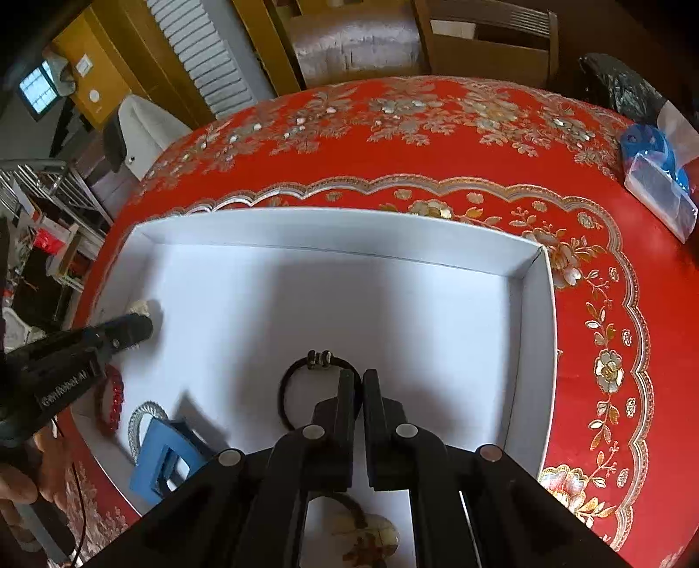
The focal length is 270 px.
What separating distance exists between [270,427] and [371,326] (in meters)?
0.078

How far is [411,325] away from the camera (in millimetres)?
139

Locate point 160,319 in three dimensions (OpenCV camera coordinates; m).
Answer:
(-0.159, 0.008, 0.182)

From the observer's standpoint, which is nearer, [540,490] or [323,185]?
[540,490]

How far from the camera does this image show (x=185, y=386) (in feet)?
0.502

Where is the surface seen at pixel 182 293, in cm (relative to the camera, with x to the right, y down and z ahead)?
(-13.7, -1.3, 18.6)

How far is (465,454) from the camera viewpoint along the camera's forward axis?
0.234ft

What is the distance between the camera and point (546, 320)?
98 mm

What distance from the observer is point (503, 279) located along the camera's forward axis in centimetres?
13.7

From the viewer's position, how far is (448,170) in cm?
18.0

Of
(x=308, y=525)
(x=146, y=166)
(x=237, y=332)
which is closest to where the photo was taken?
(x=308, y=525)

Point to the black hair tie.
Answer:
[291,393]

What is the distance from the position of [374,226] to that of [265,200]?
0.393ft

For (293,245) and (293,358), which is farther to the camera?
(293,245)

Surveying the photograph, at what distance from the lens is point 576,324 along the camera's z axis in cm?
11.8

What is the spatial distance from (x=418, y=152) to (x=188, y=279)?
0.218 metres

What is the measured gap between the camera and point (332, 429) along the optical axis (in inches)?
3.32

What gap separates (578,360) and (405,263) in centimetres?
12.0
